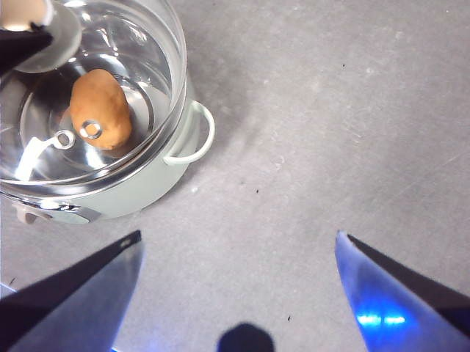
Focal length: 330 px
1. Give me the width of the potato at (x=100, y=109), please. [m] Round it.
Approx. 0.06 metres
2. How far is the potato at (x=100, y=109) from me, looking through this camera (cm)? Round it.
Approx. 36 centimetres
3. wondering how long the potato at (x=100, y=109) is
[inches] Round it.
Approx. 3 inches
